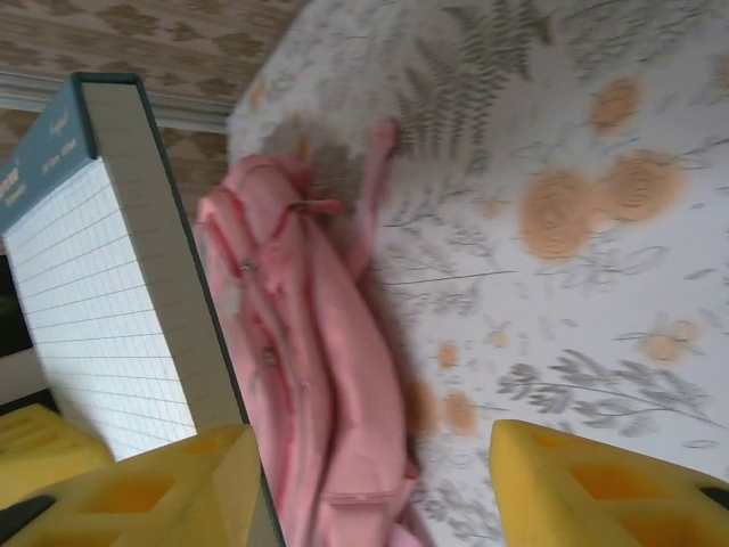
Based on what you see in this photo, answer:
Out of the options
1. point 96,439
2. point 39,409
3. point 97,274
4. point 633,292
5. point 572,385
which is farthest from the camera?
point 572,385

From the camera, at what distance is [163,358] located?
8.8 centimetres

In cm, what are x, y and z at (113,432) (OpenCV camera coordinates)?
(-6.9, 4.3, 11.9)

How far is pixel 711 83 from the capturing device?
16.4 cm

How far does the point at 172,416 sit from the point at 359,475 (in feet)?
0.799

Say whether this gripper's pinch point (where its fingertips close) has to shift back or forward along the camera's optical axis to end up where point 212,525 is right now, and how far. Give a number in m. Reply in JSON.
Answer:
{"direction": "back", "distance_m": 0.024}

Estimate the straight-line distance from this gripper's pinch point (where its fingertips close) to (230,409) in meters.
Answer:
0.031

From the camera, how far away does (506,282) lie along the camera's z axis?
0.827 feet

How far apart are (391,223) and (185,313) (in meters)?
0.271

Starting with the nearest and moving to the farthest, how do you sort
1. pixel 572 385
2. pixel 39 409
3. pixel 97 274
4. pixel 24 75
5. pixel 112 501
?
1. pixel 112 501
2. pixel 97 274
3. pixel 39 409
4. pixel 572 385
5. pixel 24 75

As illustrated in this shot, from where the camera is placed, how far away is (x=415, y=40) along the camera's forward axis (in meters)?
0.314

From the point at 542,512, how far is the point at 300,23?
0.531 metres

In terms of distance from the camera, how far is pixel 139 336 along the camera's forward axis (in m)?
0.092

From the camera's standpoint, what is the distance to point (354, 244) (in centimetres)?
38.9

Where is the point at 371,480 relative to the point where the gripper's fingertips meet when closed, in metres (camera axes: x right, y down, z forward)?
(0.002, 0.109, 0.216)

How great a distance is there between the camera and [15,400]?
6.91 inches

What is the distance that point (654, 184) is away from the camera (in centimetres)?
18.2

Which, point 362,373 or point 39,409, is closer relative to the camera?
point 39,409

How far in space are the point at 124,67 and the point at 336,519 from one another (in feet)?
2.224

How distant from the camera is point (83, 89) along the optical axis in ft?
0.263

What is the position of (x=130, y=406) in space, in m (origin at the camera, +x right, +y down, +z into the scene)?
(-0.057, 0.032, 0.106)

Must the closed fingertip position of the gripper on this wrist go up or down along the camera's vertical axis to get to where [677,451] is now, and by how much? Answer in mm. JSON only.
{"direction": "down", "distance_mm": 37}

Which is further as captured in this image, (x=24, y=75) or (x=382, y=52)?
(x=24, y=75)

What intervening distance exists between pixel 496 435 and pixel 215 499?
5.4cm

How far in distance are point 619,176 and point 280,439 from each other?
0.945 ft

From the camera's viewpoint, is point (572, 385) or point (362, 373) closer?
point (572, 385)

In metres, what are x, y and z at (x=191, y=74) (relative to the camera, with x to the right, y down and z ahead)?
(-0.275, -0.310, 0.689)
